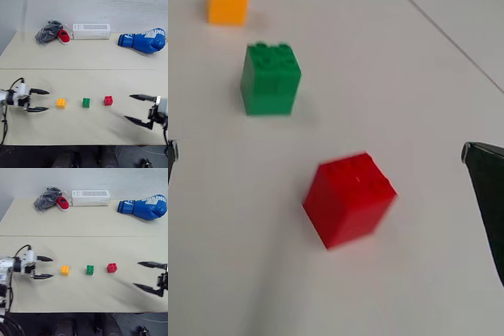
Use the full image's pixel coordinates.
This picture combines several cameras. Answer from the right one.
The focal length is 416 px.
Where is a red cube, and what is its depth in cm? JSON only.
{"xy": [349, 198], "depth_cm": 19.7}
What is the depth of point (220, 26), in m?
0.34
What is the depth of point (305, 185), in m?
0.24
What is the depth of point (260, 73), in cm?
25.2
